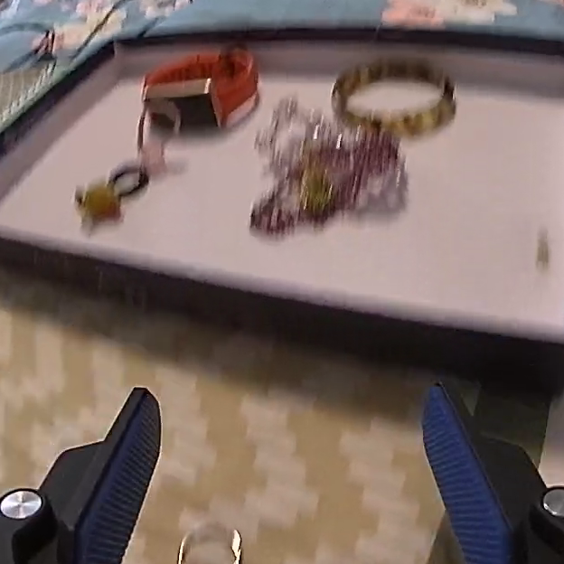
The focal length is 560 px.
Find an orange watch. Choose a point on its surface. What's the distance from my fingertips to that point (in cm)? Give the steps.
Where the fingertips would meet: at (292, 413), depth ~ 12.9 cm
Orange watch: at (212, 89), depth ~ 27.2 cm
Ahead = object depth - fingertip depth = 27.2 - 12.9 = 14.3 cm
Right of the fingertips ~ -3.9 cm
Down from the fingertips ~ -12.3 cm
Straight-line distance = sqrt(ahead**2 + right**2 + down**2) = sqrt(14.3**2 + (-3.9)**2 + (-12.3)**2) = 19.3 cm
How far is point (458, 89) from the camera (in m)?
0.271
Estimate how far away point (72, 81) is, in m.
0.325
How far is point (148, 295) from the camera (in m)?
0.194
